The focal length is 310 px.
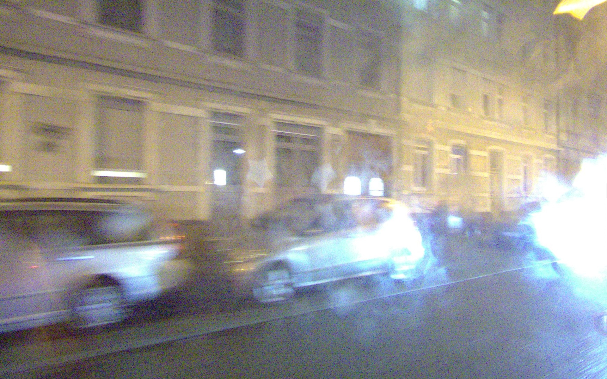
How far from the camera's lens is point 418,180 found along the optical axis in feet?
42.8

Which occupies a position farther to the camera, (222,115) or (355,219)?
(222,115)

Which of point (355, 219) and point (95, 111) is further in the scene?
point (95, 111)

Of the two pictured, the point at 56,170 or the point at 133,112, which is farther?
the point at 133,112

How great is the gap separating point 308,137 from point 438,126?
6.36m

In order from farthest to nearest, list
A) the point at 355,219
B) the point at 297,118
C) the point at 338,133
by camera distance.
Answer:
the point at 338,133
the point at 297,118
the point at 355,219

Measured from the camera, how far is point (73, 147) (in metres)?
6.99

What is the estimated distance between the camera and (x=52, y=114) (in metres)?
6.82

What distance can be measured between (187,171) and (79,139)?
2.40 m

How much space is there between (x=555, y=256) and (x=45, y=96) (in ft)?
41.5

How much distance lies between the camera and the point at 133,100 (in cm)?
775

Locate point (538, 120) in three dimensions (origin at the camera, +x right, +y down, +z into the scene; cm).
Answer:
(1340, -395, 1791)

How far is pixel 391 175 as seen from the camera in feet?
39.3

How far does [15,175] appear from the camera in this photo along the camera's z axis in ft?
21.4

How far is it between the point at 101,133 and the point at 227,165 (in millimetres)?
3241

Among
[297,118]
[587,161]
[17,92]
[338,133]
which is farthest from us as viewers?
[587,161]

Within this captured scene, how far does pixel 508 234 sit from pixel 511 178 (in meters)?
8.38

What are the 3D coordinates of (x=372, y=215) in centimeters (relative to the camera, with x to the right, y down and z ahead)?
(129, 44, 602)

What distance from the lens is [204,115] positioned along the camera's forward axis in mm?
8440

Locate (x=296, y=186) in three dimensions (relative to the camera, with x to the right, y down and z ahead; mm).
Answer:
(-295, -152, 10122)

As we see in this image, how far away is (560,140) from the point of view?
18.9 metres

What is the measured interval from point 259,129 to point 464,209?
23.2 ft

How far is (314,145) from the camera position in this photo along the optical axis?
10.4m
